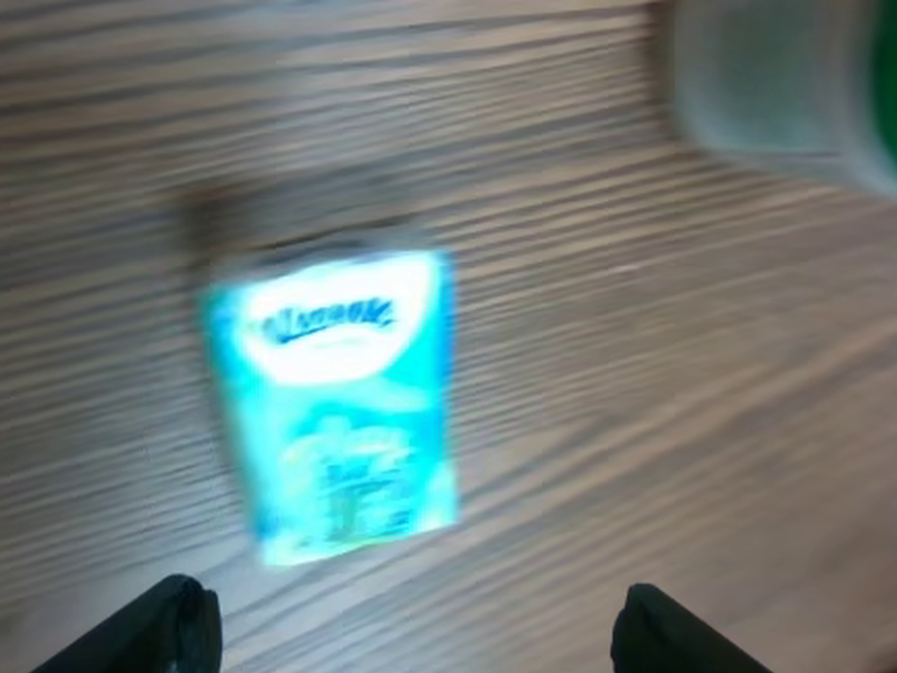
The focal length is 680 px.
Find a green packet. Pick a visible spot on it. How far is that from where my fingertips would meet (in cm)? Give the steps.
Where the fingertips would meet: at (404, 614), depth: about 9.5 cm
Green packet: at (329, 322), depth: about 14.1 cm
Forward = object depth - fingertip depth = 14.1 - 9.5 = 4.6 cm
Right of the fingertips: about -1.6 cm
Down from the fingertips: about -4.5 cm
Straight-line distance = sqrt(forward^2 + right^2 + down^2) = sqrt(4.6^2 + (-1.6)^2 + (-4.5)^2) = 6.6 cm
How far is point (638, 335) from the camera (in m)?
0.20
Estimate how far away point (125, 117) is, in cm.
13.9
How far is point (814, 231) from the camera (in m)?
0.21
